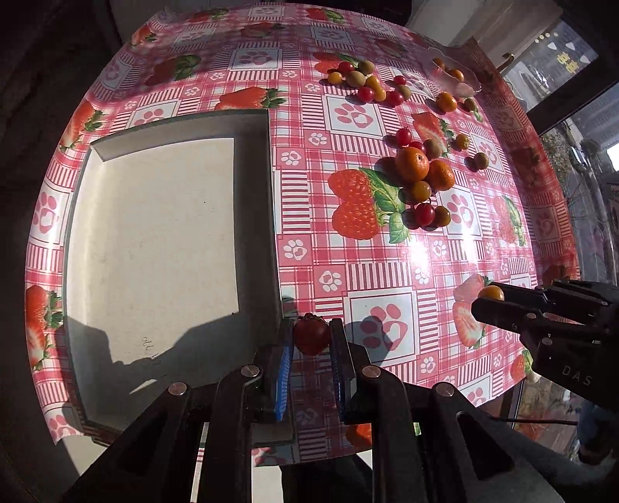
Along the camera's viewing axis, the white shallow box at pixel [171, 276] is 18.5 centimetres out.
